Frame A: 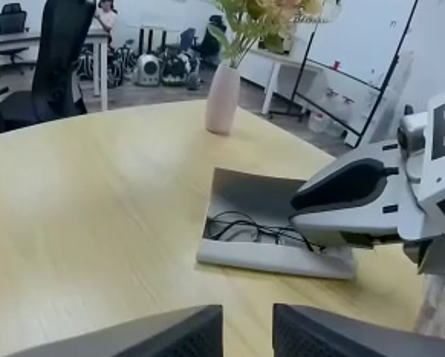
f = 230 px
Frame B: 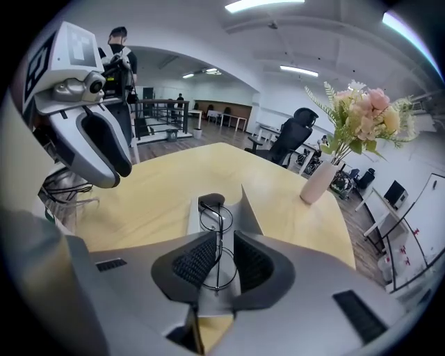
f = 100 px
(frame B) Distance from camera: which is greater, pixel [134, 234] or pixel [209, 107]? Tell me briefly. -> Pixel [209, 107] is farther.
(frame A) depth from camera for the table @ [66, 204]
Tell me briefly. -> Close to 0.254 m.
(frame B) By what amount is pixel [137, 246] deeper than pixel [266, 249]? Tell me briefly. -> 0.046 m behind.
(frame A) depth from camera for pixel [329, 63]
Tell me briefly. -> About 2.334 m.
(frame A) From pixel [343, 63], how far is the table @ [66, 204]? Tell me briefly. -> Looks like 2.698 m.
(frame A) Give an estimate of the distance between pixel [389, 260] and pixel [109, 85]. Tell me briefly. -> Estimated: 3.595 m.
